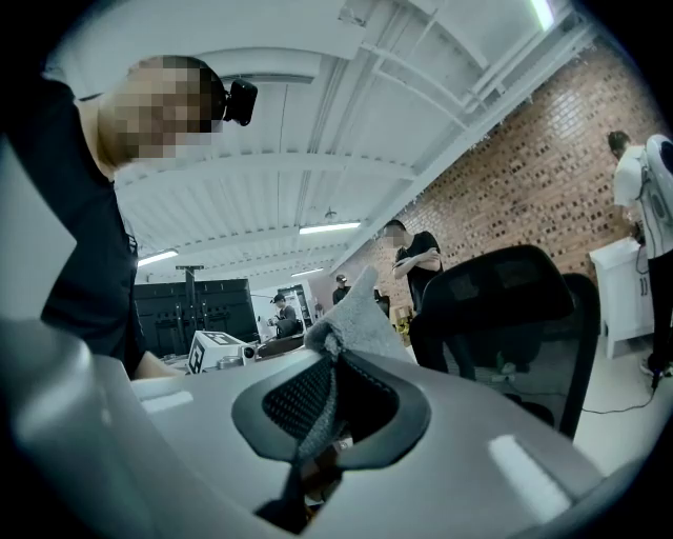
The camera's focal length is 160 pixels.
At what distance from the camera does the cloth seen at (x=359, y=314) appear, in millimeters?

121 millimeters

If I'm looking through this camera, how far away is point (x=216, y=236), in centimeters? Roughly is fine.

244 centimeters

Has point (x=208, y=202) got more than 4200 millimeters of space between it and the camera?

No

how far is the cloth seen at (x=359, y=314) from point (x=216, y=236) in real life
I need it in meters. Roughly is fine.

3.28 meters

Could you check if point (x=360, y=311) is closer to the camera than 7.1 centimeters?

No

